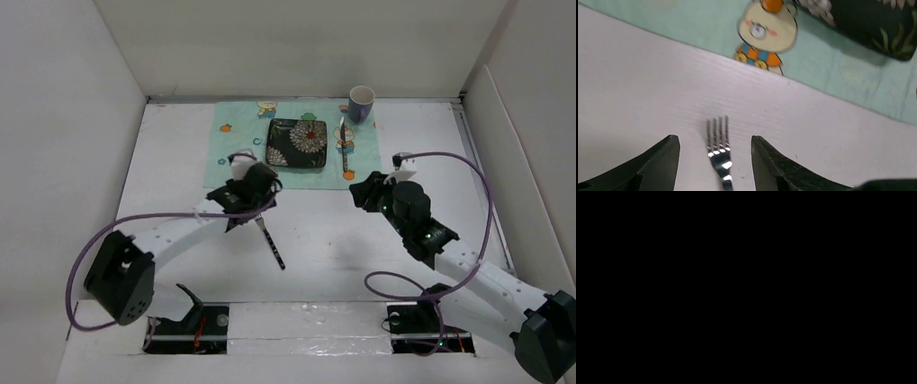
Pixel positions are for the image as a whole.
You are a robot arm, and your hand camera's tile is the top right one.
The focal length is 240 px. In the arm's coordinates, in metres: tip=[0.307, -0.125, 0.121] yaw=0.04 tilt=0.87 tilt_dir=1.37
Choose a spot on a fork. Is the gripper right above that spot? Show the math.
Fork: pixel (723, 159)
Going straight down, the gripper lands at: (688, 123)
Offset right in the picture ≈ 0.037 m
Offset up in the picture ≈ -0.042 m
Picture right, in the arm's axes = (cos(yaw), sin(yaw)) = (cos(0.04), sin(0.04)) = (0.999, 0.040)
Picture up, in the arm's axes = (-sin(yaw), cos(yaw)) = (-0.040, 0.999)
Move = offset right × picture right + offset up × picture up = 0.037 × (0.999, 0.040) + (-0.042) × (-0.040, 0.999) = (0.039, -0.040) m
Goal = tip + move = (0.307, -0.125) + (0.039, -0.040) = (0.346, -0.165) m
Distance to move = √(0.039² + (-0.040)²) = 0.056 m
Lined up (within 0.02 m)? 0.056 ≥ 0.02, so no
